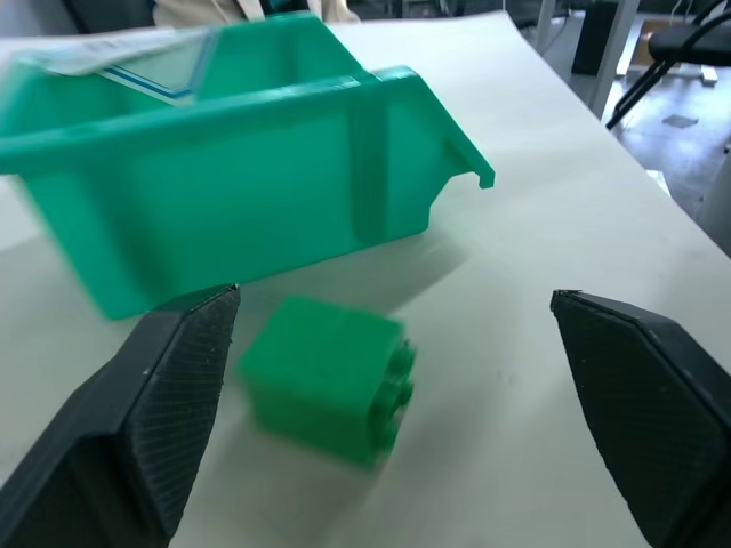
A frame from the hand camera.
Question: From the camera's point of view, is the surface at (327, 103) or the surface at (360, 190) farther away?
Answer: The surface at (360, 190).

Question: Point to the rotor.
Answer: Not in the image.

